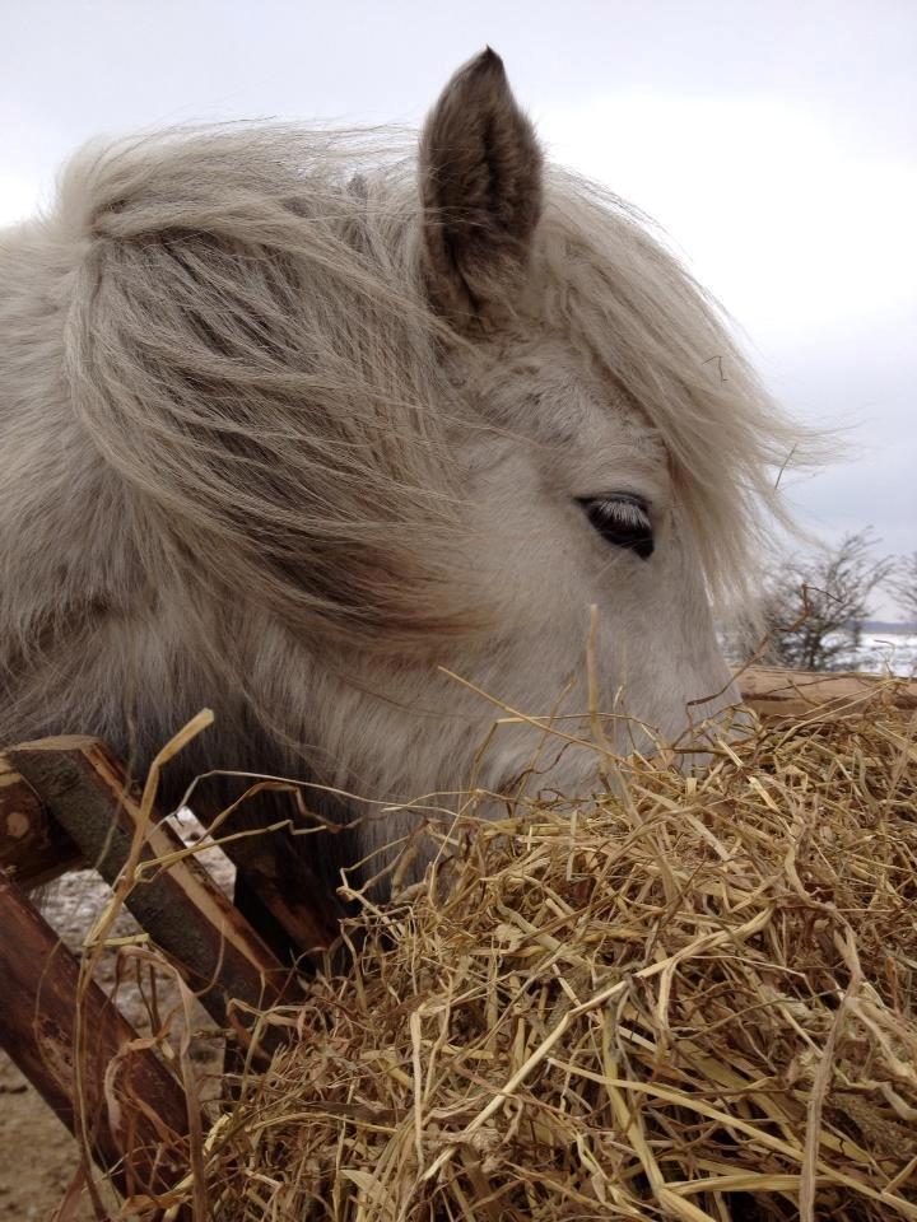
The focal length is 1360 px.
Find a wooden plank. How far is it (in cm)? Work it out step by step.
Pixel: (161, 891)
Edge pixels: (41, 741), (280, 1036)
Size in pixels = √((280 - 41)² + (1036 - 741)²) = 380 px
Actual size ≈ 25.0 cm
Distance from the camera = focal length × actual size / size in pixels = 1360 × 25.0 / 380 = 89.5 cm
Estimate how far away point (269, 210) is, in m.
0.978
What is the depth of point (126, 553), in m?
0.970
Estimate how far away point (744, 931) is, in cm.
68.6
